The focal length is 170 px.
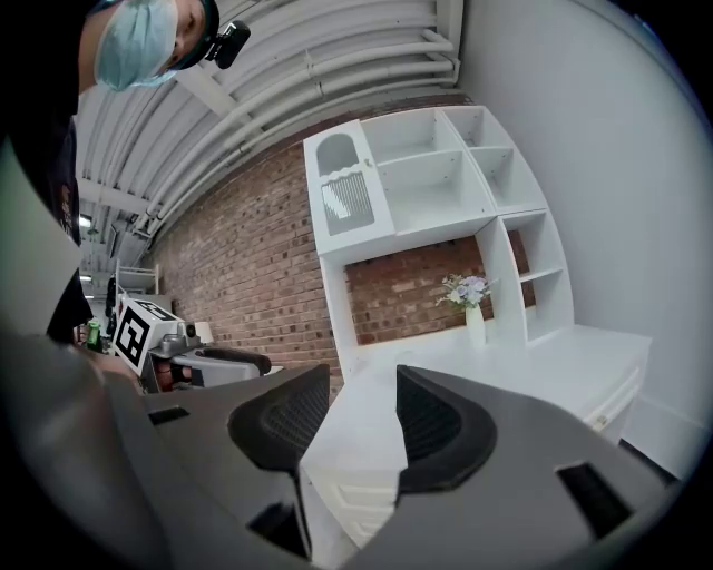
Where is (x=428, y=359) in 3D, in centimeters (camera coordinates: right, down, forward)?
(30.6, 33.1, 67.3)

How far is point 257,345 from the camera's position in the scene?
42.14 inches

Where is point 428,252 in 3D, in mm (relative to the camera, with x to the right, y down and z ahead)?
(376, -172, 861)

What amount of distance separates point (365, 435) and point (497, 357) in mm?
521

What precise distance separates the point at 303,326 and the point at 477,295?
36.77 inches

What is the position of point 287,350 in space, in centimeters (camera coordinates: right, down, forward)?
(-46.4, 43.5, 101.4)

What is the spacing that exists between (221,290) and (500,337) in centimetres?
190.8

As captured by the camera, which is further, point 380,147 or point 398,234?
point 380,147

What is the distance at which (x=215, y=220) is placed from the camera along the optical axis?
1272 mm

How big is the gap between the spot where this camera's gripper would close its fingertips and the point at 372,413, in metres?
0.43

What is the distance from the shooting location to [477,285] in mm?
586

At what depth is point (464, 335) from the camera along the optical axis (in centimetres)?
72.4

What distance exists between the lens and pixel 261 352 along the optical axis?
106.2 cm

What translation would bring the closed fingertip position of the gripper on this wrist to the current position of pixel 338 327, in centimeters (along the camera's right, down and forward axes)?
(-7.4, 11.9, 53.4)

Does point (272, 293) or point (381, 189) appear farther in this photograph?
point (272, 293)

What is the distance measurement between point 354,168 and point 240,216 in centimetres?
113.5

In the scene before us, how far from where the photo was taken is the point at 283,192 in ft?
3.60

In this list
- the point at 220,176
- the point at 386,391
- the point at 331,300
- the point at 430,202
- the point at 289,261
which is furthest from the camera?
the point at 220,176

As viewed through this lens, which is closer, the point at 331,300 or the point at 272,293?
the point at 331,300

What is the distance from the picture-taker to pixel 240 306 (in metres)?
1.13

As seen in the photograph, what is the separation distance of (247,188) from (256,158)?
0.35 meters

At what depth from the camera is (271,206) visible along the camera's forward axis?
3.652 feet

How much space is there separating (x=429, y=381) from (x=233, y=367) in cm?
18.3

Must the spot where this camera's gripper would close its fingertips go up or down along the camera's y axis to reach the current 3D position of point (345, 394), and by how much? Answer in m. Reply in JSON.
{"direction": "down", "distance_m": 0.335}

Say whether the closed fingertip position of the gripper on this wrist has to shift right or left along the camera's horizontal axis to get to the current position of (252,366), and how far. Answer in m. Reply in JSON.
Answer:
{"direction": "left", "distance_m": 0.110}

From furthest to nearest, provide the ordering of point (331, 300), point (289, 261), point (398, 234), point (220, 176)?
point (220, 176), point (289, 261), point (331, 300), point (398, 234)

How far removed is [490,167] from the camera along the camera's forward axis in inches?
25.14
